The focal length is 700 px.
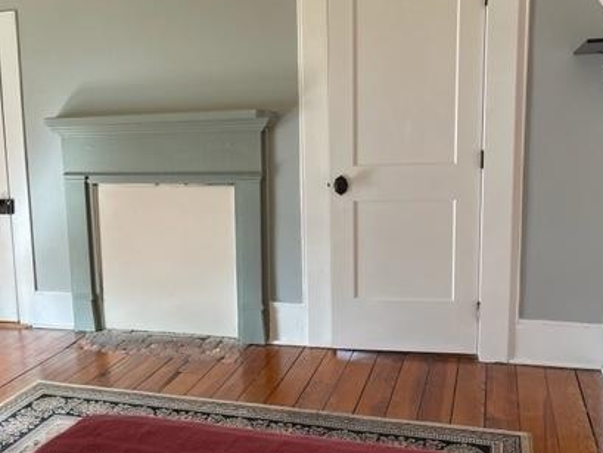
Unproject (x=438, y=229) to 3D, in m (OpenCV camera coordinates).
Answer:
(0.70, 0.02, 3.68)

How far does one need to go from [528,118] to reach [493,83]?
0.79 feet

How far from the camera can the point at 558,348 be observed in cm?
364

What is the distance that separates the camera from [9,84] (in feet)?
13.5

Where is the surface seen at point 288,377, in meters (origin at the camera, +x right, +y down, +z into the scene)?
(-0.07, 0.75, 3.48)

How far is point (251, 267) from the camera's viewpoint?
3.90 metres

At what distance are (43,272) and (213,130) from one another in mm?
1485

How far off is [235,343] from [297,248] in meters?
0.65

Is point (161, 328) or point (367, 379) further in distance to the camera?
point (161, 328)

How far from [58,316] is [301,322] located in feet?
5.18

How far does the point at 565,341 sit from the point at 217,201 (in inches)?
76.5

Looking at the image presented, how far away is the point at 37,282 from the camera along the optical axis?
4.31 meters

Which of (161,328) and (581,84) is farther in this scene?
(161,328)

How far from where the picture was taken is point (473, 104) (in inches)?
139

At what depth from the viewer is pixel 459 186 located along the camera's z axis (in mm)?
3612

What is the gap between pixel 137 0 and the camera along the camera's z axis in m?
3.89

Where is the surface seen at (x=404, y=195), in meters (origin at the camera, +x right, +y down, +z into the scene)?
(0.52, -0.16, 3.67)

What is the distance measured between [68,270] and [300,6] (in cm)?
209

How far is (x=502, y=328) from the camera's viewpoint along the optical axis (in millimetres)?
3666

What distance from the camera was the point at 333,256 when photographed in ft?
12.4
